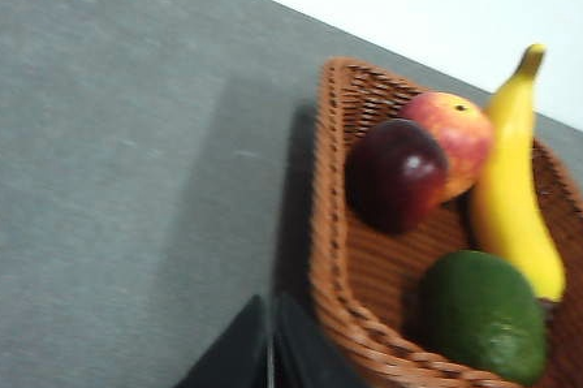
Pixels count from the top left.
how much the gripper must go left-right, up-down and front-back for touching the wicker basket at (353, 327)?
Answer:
right by 29 mm; down by 60 mm; forward by 79 mm
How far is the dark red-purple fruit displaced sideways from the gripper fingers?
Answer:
right by 71 mm
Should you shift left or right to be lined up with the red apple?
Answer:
right
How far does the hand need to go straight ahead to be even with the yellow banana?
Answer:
257 mm
